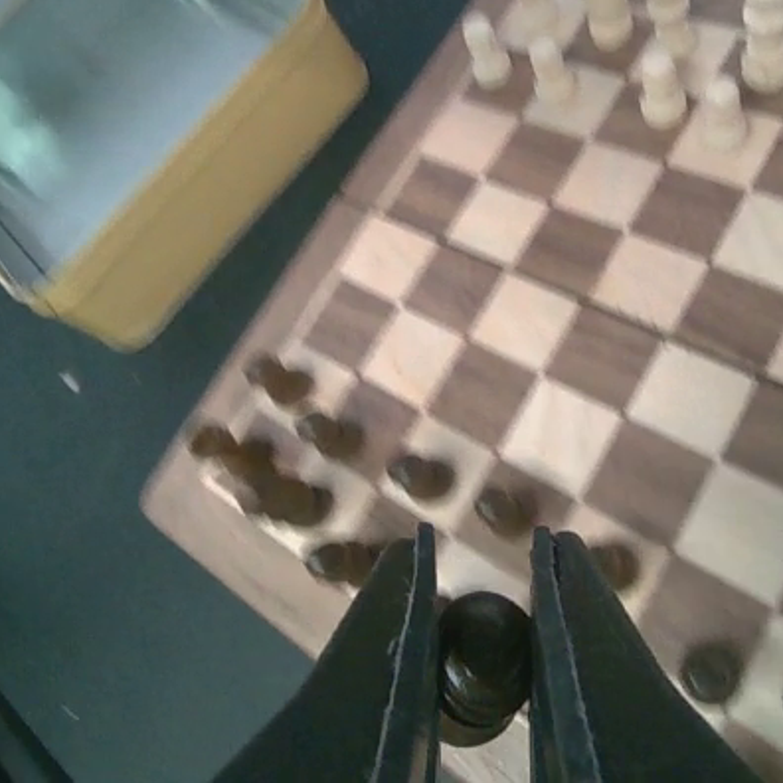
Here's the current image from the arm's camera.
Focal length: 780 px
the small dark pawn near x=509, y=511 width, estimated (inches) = 0.7
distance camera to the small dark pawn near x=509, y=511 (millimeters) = 230
